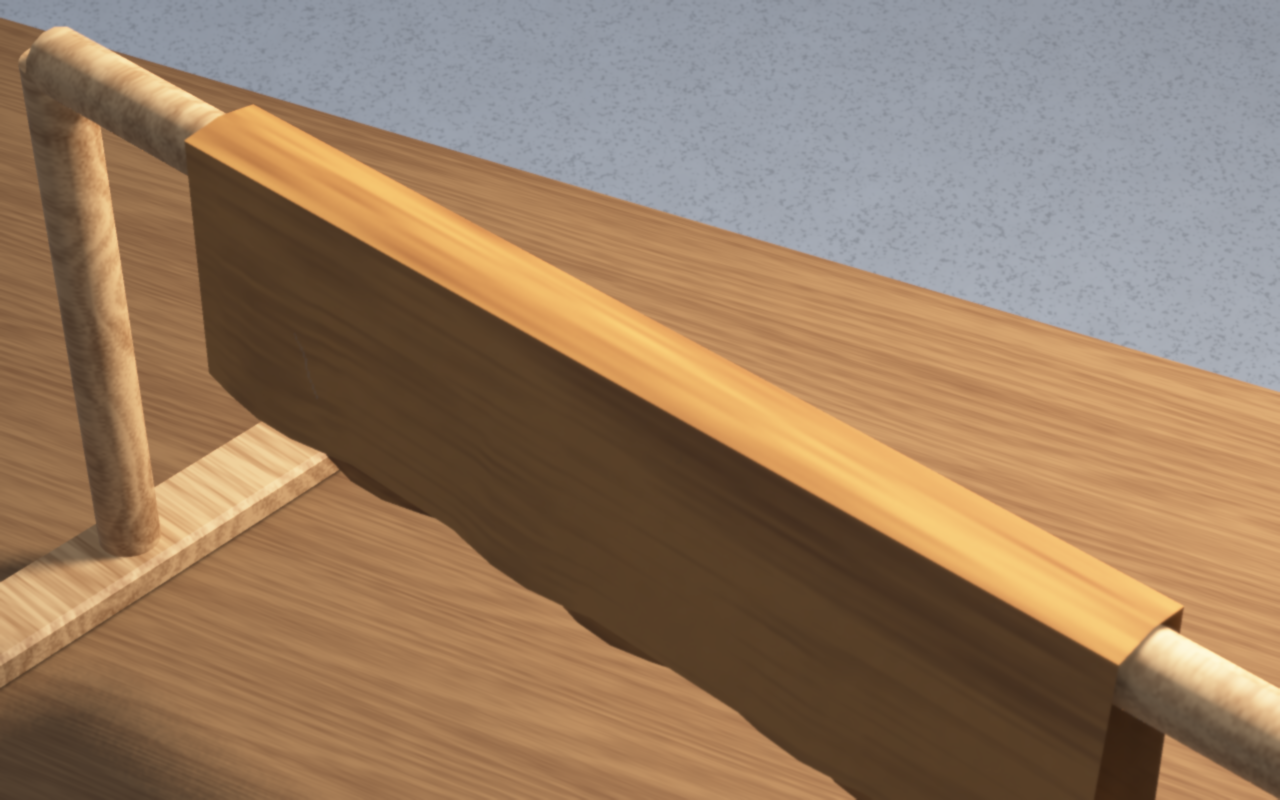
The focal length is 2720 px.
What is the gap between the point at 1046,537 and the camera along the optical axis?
57.4 cm

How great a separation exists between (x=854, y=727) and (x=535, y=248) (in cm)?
41.9

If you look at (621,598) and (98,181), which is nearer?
(621,598)

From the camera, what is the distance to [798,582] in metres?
0.602

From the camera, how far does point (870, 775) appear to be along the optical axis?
0.614 m

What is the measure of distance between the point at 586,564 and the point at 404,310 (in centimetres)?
7.6

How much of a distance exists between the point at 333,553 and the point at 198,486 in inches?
1.95

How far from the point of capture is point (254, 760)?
0.795 meters

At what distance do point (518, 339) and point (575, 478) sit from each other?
36 mm

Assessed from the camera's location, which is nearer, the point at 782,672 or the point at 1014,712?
the point at 1014,712

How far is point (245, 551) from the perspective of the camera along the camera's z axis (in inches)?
34.15

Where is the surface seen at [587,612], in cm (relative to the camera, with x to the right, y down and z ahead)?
(-1.3, 5.2, 66.4)

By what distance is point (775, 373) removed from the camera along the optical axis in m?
0.939

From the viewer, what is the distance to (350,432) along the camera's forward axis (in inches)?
27.73

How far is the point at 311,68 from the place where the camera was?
8.597 feet

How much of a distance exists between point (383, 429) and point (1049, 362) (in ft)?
1.070

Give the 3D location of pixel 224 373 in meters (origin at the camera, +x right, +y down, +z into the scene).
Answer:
(-0.112, -0.007, 0.733)

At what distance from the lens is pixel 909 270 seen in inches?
92.69

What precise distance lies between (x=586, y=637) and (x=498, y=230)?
222 mm

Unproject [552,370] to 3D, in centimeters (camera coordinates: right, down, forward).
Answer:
(-2.0, -0.7, 63.1)

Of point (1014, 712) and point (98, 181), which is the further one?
point (98, 181)

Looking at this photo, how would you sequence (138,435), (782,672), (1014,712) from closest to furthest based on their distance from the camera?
1. (1014,712)
2. (782,672)
3. (138,435)

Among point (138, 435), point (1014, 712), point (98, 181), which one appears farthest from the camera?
point (138, 435)
